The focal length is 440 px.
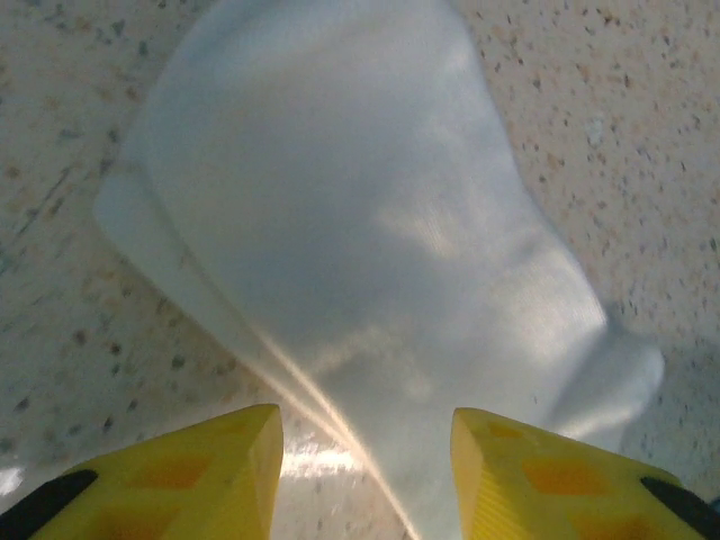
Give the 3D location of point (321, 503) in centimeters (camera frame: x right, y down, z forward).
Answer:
(-1.0, 6.3, 11.7)

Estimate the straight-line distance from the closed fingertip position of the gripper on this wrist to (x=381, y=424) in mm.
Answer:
28

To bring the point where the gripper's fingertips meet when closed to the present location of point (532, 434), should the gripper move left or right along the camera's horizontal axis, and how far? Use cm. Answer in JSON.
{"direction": "right", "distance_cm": 2.8}

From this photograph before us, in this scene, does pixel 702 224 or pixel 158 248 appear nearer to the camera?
pixel 158 248

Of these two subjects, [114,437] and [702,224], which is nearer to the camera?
[114,437]

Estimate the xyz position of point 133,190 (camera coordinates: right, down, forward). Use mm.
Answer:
(-47, -16, 91)

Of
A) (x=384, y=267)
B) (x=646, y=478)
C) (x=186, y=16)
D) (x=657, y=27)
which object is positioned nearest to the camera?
(x=646, y=478)

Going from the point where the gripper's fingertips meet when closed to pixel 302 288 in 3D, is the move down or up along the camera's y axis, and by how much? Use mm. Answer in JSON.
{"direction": "up", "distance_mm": 30}

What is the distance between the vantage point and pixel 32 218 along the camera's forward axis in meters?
0.085

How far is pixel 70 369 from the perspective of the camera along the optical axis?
0.091 meters

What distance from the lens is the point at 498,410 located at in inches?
5.21

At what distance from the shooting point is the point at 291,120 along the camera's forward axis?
0.100 m

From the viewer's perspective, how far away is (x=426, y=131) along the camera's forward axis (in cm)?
11.3

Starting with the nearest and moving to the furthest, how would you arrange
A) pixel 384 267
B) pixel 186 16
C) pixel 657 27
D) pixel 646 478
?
pixel 646 478 < pixel 186 16 < pixel 384 267 < pixel 657 27

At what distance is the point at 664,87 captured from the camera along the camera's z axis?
14.1 centimetres

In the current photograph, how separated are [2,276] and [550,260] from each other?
0.448 feet

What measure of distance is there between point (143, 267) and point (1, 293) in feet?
0.085

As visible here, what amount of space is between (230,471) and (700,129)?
17.9 cm

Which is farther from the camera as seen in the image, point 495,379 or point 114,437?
point 495,379

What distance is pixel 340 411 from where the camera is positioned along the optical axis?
0.374ft

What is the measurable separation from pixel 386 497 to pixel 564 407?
0.064m

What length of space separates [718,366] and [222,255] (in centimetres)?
19.3

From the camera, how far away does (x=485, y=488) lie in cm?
6.8

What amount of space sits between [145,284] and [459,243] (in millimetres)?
79

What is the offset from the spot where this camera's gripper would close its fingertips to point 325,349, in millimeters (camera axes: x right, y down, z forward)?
(-10, -14, 17)

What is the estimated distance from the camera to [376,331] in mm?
115

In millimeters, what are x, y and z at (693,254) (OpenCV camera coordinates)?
(121, -5, 157)
